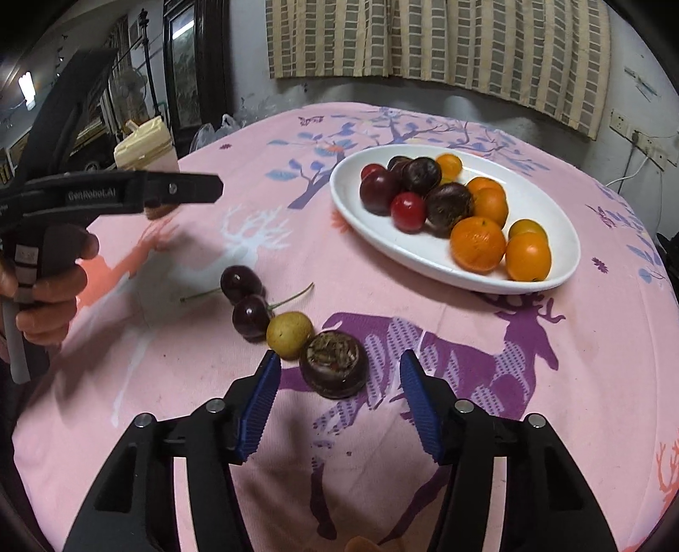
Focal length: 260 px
In a horizontally flipped copy of this photo, which side would the cream lid be on compared with the dark rough-topped round fruit near 333,363, right or left? Answer: Right.
After rotating the image 180 degrees, does the dark rough-topped round fruit near 333,363 appear to the left of the cream lid? Answer: Yes.
Suppose a laser rangefinder on the camera measures both. Which reflection returns sooner, the dark rough-topped round fruit near 333,363 or the cream lid? Answer: The dark rough-topped round fruit.
